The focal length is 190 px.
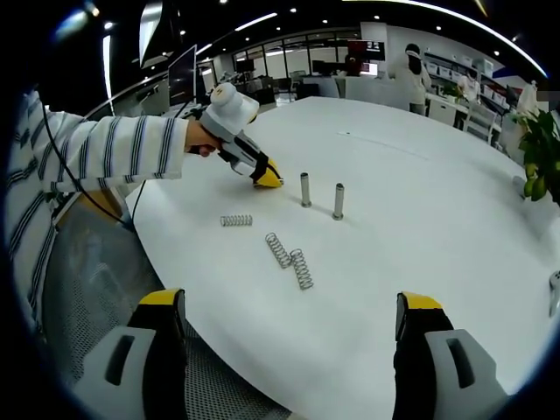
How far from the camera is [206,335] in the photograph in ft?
0.550

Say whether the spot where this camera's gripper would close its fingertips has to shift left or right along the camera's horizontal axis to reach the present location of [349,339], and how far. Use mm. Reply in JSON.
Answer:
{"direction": "right", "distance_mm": 61}

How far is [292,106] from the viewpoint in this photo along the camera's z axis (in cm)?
88.2

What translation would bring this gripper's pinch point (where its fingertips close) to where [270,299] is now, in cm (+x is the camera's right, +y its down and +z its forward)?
(-2.3, 3.8, 7.3)

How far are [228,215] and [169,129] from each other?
18.0 cm

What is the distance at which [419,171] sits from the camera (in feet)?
1.118

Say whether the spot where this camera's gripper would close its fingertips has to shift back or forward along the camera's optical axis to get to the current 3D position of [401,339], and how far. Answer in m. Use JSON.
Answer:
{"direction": "back", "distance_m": 0.067}

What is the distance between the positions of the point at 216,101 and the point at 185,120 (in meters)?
0.077

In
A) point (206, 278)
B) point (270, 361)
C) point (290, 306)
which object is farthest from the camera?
point (206, 278)

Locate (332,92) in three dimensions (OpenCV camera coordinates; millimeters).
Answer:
(1070, -2827, 3564)

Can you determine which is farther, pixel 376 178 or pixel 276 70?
pixel 276 70

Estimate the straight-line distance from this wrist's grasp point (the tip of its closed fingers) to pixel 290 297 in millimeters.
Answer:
80

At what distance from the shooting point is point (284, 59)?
154.70 inches

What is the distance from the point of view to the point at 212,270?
0.234 metres

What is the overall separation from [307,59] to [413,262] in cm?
567.1

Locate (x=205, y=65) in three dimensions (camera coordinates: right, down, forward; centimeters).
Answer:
(-250.8, -456.1, 391.2)

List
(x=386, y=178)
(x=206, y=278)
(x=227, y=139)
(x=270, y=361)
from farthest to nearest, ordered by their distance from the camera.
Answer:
(x=386, y=178) → (x=227, y=139) → (x=206, y=278) → (x=270, y=361)

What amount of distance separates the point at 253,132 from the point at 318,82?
4.282m

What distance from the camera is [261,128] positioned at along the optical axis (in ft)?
2.103

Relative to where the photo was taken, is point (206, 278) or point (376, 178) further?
point (376, 178)

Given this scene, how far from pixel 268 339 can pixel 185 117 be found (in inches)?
26.43

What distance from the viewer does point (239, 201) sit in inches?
13.13

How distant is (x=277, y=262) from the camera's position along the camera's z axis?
0.235m

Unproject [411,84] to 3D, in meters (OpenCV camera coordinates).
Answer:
(1.607, -1.667, 1.539)

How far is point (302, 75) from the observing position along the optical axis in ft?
12.783

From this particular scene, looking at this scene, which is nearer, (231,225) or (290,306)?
(290,306)

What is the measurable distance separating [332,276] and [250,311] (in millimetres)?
105
